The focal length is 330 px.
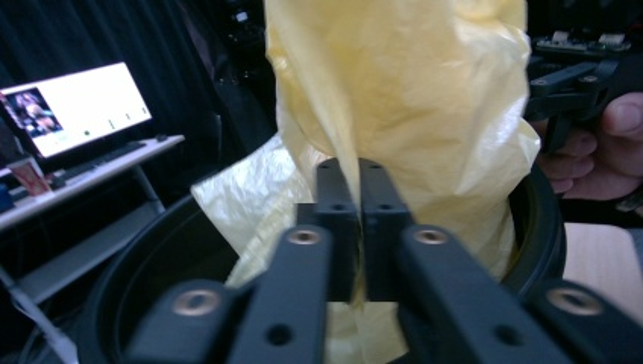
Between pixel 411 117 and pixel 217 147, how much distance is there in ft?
6.856

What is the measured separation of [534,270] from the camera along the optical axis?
0.329ft

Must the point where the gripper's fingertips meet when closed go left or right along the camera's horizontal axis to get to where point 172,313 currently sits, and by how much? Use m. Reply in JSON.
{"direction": "left", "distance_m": 0.034}

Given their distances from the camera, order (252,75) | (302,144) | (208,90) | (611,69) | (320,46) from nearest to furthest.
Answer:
1. (320,46)
2. (302,144)
3. (611,69)
4. (252,75)
5. (208,90)

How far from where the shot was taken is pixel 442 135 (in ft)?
0.401

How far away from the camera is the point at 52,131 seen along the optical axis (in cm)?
162.6

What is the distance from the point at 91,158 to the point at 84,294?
2.667ft

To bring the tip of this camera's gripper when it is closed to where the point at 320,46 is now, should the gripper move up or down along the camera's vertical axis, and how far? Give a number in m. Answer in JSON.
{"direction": "up", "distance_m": 0.055}

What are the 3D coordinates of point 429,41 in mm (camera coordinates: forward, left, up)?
(114, -38, 49)

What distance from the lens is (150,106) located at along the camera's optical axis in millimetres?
2186

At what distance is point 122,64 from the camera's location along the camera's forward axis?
1.897 metres

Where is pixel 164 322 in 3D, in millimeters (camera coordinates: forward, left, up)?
(53, 25, -23)

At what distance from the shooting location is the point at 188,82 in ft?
7.932

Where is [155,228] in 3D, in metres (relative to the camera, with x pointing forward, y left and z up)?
(0.235, 0.119, -0.033)

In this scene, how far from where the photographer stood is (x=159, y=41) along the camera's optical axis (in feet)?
7.443

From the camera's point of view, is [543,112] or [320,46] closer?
[320,46]

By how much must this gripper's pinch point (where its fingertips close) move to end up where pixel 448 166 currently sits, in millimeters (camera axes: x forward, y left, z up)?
(11, -39, 14)

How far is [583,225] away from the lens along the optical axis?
0.486 metres

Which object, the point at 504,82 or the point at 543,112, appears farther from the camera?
the point at 543,112

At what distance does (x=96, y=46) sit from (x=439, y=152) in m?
2.440

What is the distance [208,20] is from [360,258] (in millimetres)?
1519

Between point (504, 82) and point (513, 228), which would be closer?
point (504, 82)

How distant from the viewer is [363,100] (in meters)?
0.122

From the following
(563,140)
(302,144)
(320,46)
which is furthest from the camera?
(563,140)

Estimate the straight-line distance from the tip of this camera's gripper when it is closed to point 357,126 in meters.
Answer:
0.031

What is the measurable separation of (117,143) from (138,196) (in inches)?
14.67

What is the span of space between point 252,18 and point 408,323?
150.8 centimetres
